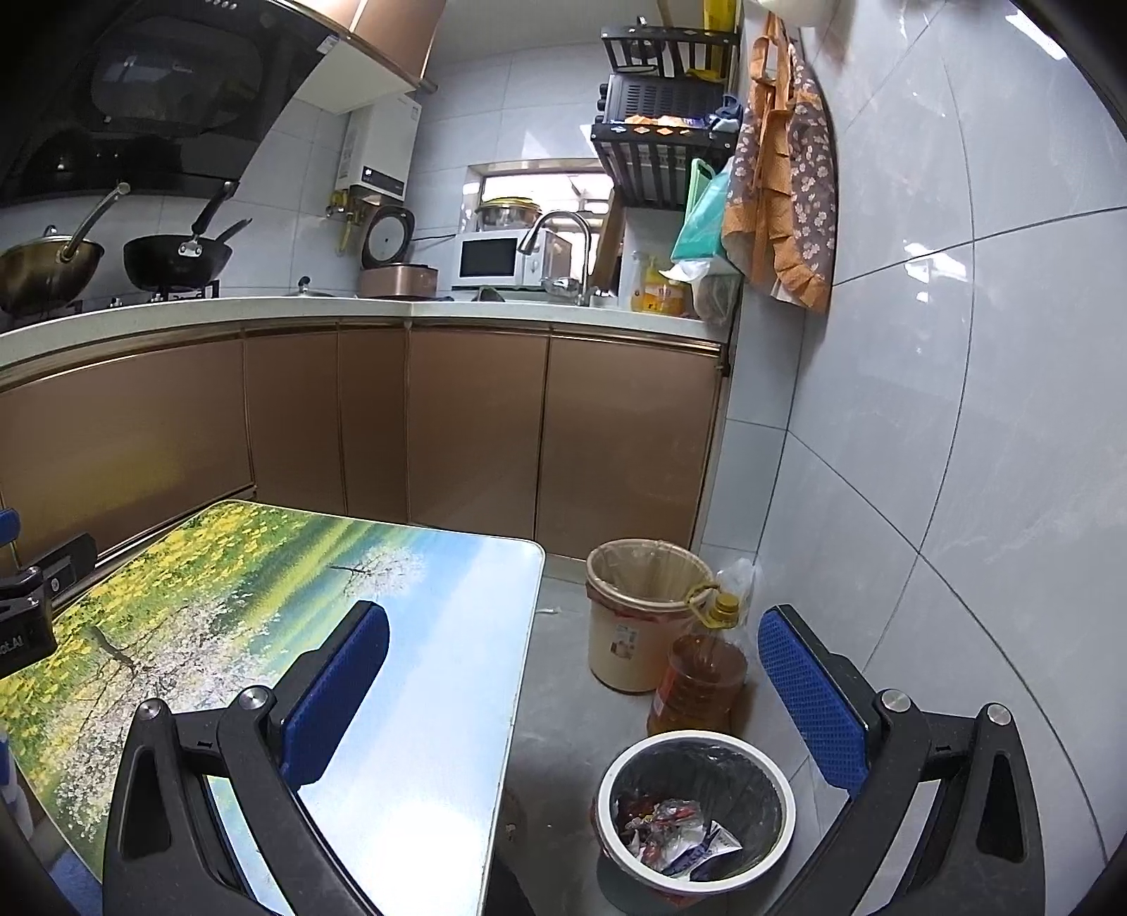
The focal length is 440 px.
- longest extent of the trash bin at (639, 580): 35.1 cm
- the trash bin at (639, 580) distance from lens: 102.0 cm
